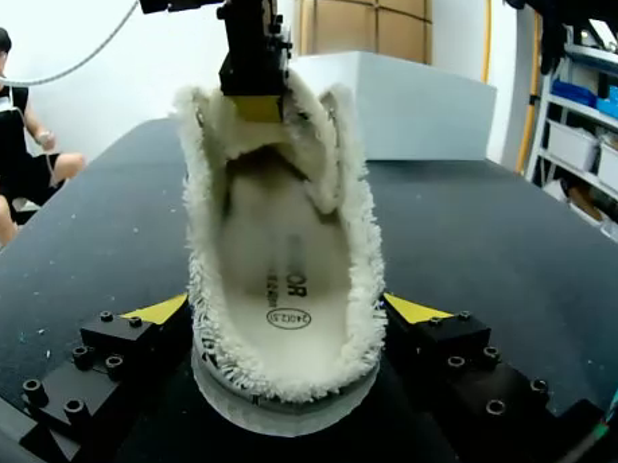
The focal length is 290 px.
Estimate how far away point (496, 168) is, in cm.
39.3
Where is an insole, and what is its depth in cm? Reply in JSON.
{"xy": [284, 256], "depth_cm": 12.9}
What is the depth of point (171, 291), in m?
0.143
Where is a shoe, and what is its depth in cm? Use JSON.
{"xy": [284, 287], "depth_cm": 11.8}
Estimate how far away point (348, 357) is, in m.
0.071
